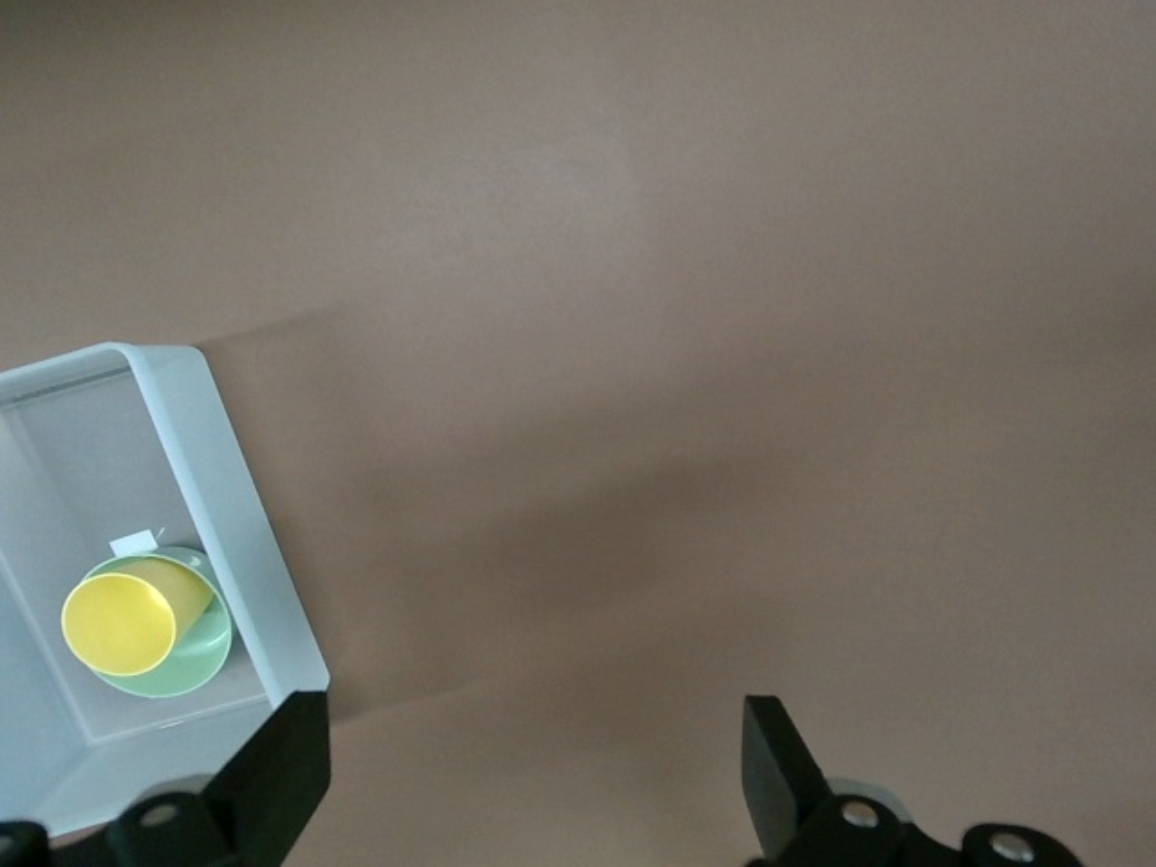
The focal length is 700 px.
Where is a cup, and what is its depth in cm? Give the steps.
Position in the image: (127, 615)
Edges: (89, 575), (174, 646)
Size in pixels = √((174 - 89)² + (646 - 575)²) = 111 px
Physical size ≈ 7.0 cm
Depth = focal length · physical size / size in pixels = 700 · 7.0 / 111 = 44.1 cm
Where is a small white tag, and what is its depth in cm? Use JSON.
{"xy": [147, 540], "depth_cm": 57.1}
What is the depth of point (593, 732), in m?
0.626
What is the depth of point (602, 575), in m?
0.590
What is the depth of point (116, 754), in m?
0.588
